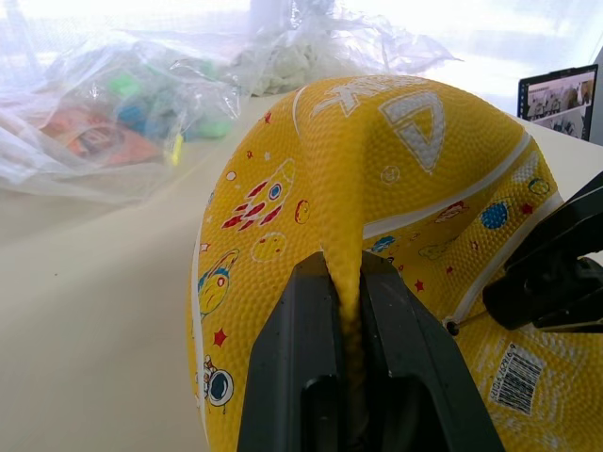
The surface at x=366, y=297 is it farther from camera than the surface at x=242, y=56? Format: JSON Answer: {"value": false}
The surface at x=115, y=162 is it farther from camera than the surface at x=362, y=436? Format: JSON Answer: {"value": true}
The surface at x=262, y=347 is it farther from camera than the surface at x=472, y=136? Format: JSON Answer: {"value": false}
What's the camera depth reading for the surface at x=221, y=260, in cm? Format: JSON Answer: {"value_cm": 13.0}
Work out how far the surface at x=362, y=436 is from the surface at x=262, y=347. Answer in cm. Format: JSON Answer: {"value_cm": 2.4}
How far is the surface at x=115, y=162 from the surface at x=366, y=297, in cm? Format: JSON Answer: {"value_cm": 29.5}
